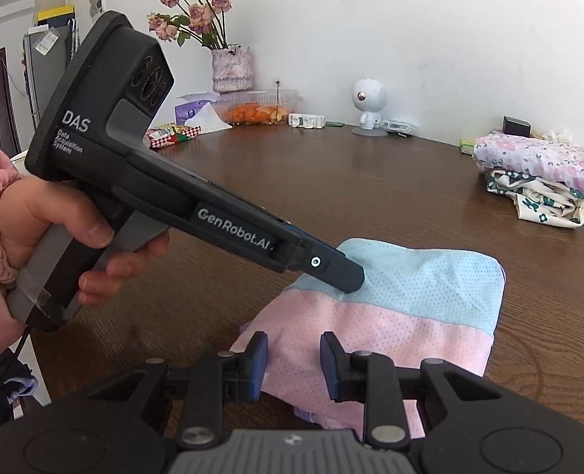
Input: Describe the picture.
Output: A hand holds a black gripper device over a folded piece of cloth on a table, with more folded cloth, a vase of flowers and other items further back.
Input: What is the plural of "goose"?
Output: The plural of "goose" is "geese".
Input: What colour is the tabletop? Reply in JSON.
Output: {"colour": "brown"}
Input: Let me know whether the garment located at <387, 314> is farther from the camera than 300 millimetres. True or false?
Output: False
